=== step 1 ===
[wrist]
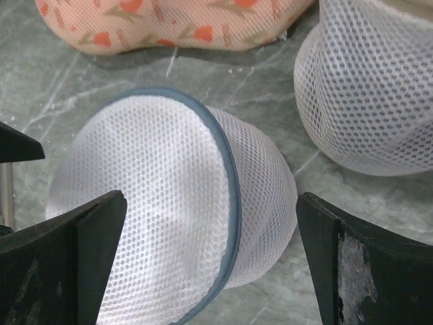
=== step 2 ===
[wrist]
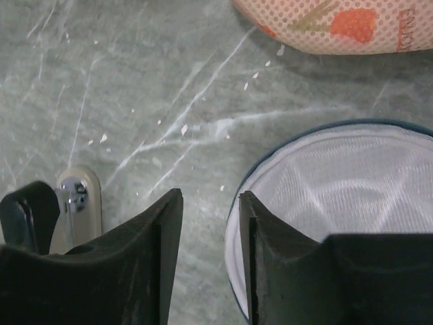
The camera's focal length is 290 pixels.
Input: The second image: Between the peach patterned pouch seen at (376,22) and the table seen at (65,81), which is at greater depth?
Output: the table
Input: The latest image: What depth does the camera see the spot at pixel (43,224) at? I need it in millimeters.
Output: about 193 mm
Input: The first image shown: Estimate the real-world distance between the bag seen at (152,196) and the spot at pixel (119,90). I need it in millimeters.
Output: about 204 mm
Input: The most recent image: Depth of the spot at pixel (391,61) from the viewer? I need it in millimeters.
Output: about 167 mm
